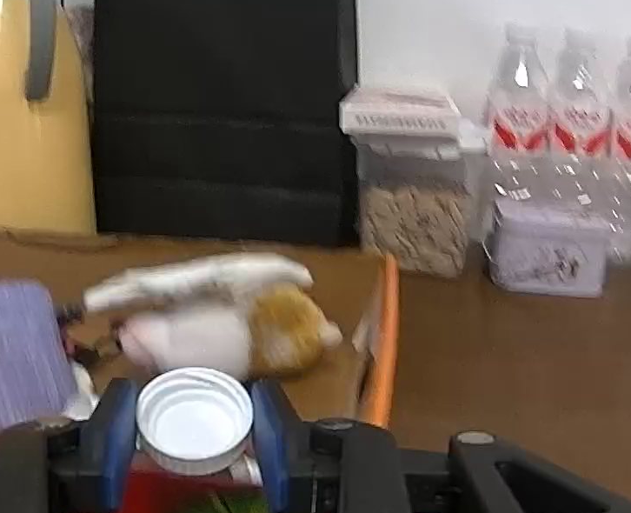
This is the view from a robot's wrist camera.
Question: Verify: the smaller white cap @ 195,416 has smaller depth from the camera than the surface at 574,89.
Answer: Yes

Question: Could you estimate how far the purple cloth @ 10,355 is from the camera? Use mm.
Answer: Approx. 303 millimetres

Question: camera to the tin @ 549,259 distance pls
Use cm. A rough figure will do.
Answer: Approx. 54 centimetres

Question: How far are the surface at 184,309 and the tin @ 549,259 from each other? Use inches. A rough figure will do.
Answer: Approx. 14 inches

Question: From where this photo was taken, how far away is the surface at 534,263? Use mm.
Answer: Approx. 539 millimetres

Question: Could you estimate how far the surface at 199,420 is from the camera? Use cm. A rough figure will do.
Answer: Approx. 12 centimetres

